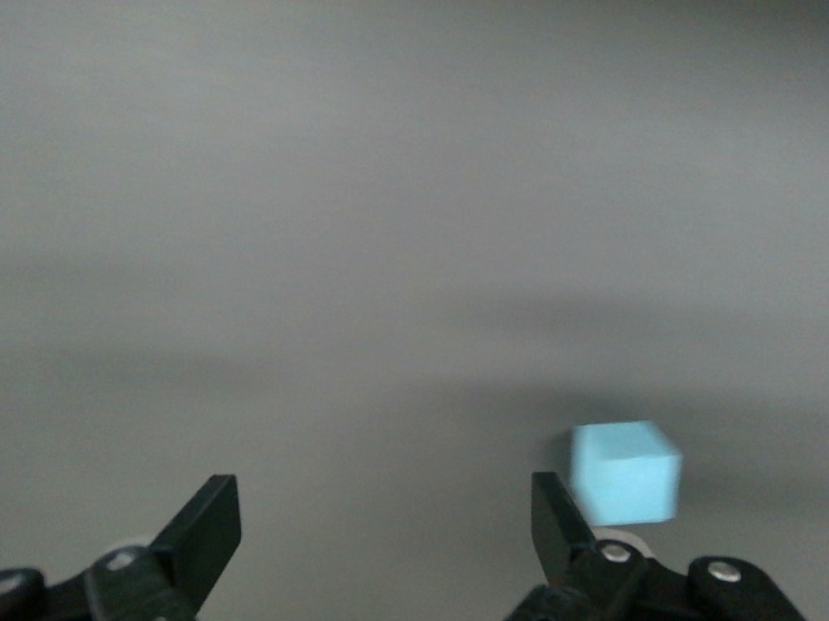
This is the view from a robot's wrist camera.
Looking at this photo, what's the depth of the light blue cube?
Approx. 38.4 cm
